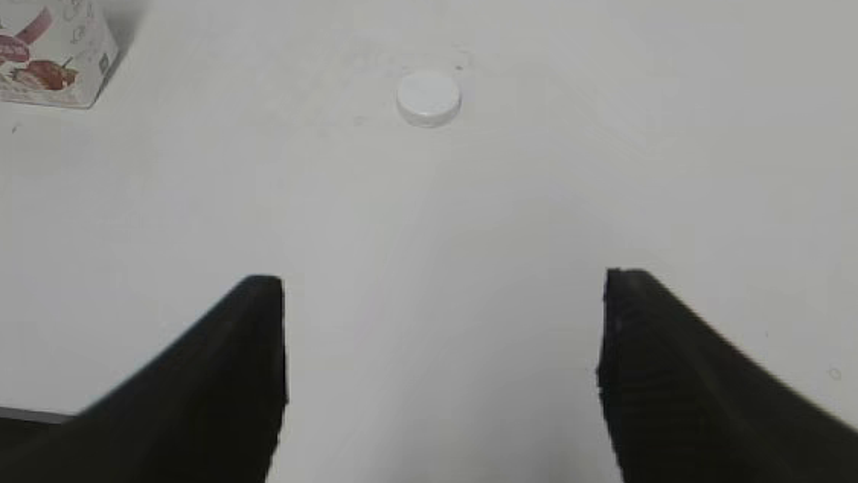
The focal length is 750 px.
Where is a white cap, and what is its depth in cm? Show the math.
Position in the image: (429, 93)
Endpoints: (398, 99), (461, 99)
Apparent size = 461 − 398 = 63 px
True size ≈ 3.6 cm
Depth = focal length × true size / apparent size = 750 × 3.6 / 63 = 42.9 cm
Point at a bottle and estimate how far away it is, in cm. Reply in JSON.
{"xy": [35, 31], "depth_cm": 38.0}
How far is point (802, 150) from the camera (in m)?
0.417
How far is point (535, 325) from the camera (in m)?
0.351
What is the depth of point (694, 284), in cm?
36.7
